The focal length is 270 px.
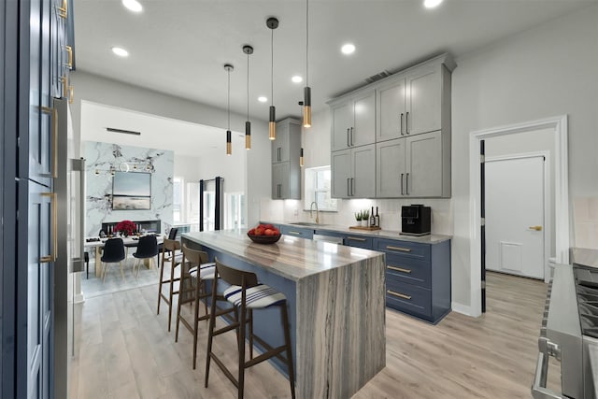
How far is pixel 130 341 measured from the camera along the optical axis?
2.62 m

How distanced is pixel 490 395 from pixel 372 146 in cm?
295

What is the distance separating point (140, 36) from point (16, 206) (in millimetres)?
2891

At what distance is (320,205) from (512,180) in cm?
349

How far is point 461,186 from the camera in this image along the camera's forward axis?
3219mm

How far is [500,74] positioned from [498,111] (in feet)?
1.33

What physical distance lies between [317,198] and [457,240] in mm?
2706

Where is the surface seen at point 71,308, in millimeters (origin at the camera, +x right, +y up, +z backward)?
(-1452, -698, -1703)

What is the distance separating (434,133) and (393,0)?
1523 mm

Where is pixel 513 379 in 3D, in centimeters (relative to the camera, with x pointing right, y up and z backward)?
(162, -136, -201)

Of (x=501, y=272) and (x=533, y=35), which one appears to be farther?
(x=501, y=272)

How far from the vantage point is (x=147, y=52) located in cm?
307

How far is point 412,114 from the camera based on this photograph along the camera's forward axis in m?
3.40

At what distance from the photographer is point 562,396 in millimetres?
807

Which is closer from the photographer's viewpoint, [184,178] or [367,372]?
[367,372]

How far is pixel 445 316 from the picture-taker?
3.13 metres

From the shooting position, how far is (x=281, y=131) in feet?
18.2

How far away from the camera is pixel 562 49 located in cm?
254

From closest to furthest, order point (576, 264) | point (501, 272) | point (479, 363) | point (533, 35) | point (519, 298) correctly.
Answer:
point (576, 264) → point (479, 363) → point (533, 35) → point (519, 298) → point (501, 272)

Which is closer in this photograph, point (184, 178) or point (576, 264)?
point (576, 264)

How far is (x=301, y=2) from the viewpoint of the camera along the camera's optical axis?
233 cm

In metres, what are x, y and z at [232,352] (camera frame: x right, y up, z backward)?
(-0.60, -1.38, -2.41)

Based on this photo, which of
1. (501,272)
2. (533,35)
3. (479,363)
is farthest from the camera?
(501,272)
